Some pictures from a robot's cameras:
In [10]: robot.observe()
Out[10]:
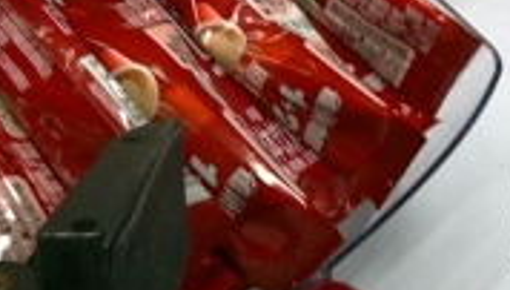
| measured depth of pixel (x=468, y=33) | 131 mm |
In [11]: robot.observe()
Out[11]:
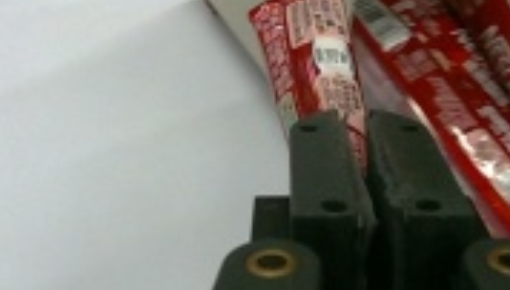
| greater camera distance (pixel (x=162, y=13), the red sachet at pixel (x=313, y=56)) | pixel (x=162, y=13) |
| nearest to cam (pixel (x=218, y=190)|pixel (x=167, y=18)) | pixel (x=218, y=190) |
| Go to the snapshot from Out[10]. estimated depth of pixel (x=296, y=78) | 133 mm |
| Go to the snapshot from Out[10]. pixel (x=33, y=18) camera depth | 125 mm |
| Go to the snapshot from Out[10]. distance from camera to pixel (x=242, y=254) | 120 mm |
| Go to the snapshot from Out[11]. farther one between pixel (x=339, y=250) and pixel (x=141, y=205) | pixel (x=141, y=205) |
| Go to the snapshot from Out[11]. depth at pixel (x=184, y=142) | 280 mm |
